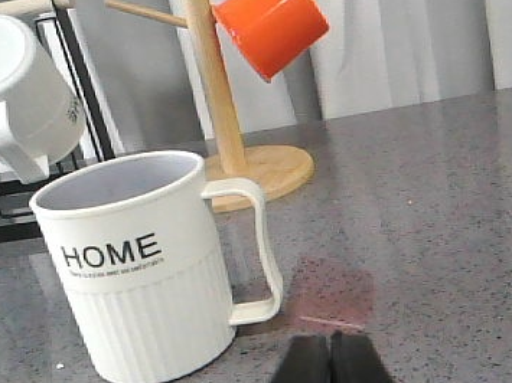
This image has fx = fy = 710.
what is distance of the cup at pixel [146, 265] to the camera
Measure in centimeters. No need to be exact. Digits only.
32
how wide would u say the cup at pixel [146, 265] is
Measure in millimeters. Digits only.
101
